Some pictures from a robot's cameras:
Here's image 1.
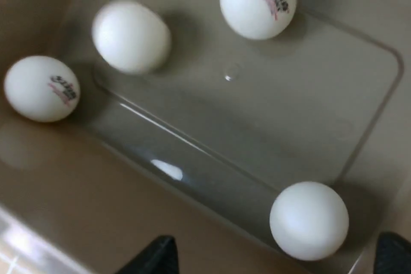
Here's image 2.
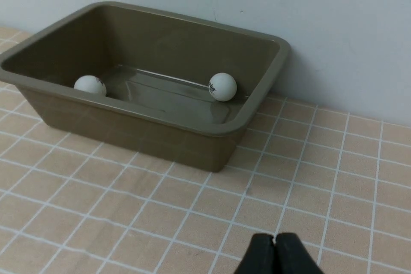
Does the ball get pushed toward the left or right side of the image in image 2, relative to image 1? Left
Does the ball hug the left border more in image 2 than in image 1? Yes
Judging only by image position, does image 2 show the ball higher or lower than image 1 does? Higher
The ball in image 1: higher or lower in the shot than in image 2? Lower
